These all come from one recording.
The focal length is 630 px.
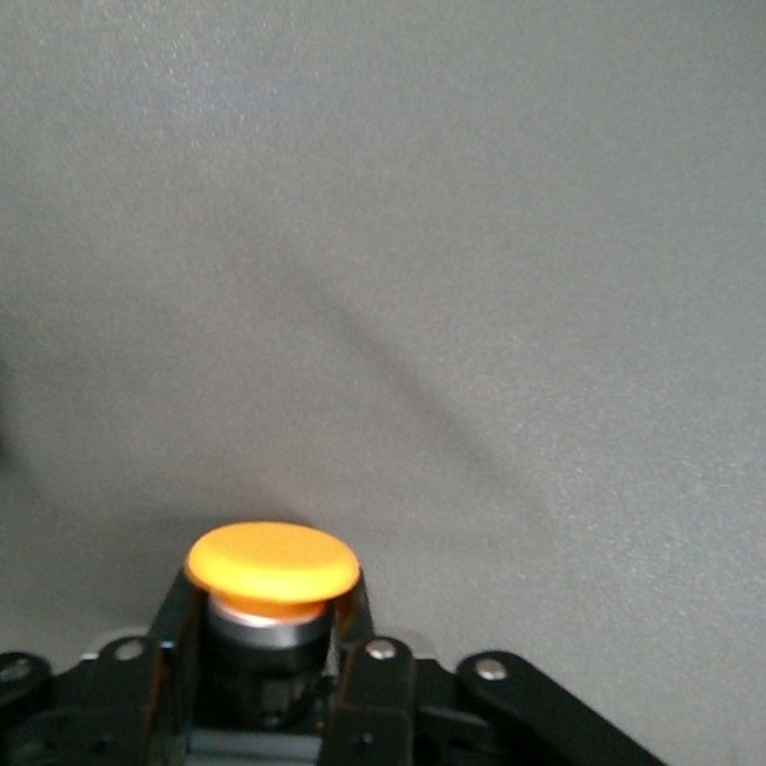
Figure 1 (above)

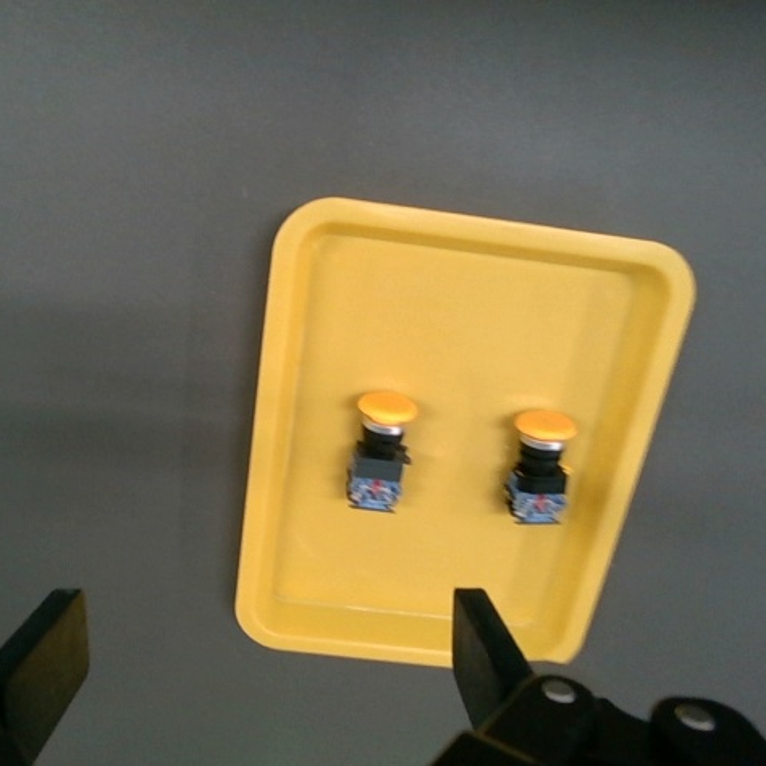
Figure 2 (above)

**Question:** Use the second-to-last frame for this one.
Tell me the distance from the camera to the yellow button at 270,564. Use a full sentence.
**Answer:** The yellow button at 270,564 has a depth from the camera of 0.136 m.

